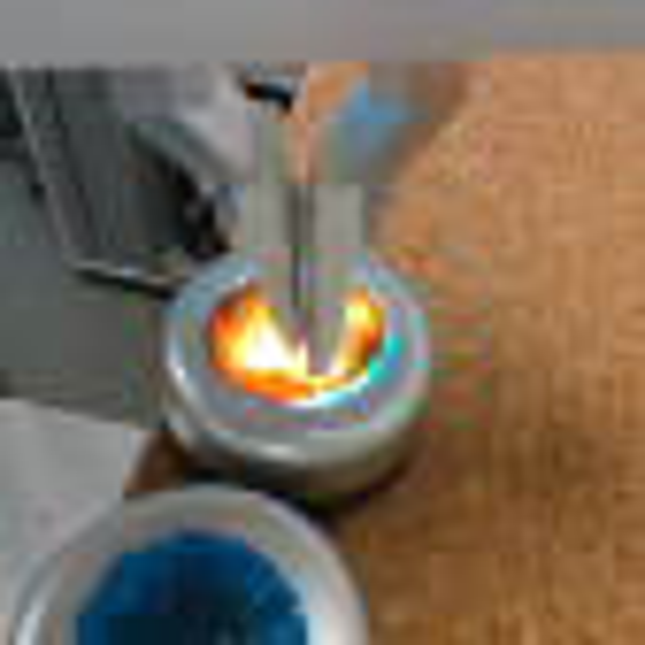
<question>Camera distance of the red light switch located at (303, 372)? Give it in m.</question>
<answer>I'd say 0.17 m.</answer>
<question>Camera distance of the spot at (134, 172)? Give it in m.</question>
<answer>I'd say 1.28 m.</answer>
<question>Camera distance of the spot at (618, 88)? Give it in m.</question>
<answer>I'd say 0.28 m.</answer>
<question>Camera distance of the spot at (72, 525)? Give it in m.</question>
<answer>I'd say 0.44 m.</answer>
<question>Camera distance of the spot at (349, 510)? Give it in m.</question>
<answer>I'd say 0.19 m.</answer>
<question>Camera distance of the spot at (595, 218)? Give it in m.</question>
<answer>I'd say 0.25 m.</answer>
